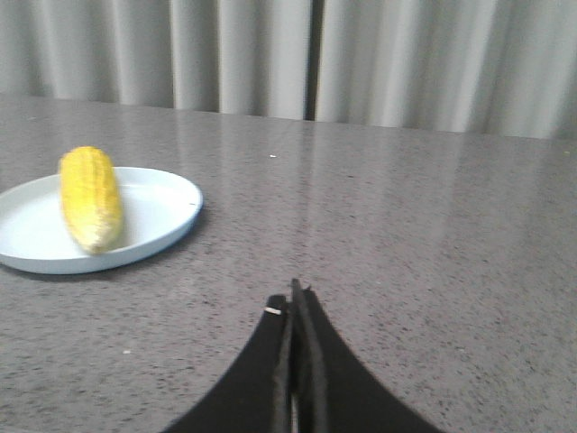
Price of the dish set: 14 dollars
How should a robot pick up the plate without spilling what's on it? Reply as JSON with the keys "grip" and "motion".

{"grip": "hold the rim firmly", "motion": "lift slowly and keep it level"}

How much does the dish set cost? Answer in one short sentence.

The dish set costs 14 dollars.

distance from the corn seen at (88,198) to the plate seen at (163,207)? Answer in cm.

9.4 centimetres.

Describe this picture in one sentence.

A yellow object that looks like an ear of corn lies on a pale plate on a speckled grey surface, with a pale curtain-like backdrop behind and a dark gripper pointing in from the bottom.

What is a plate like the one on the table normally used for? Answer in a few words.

Holding or serving food.

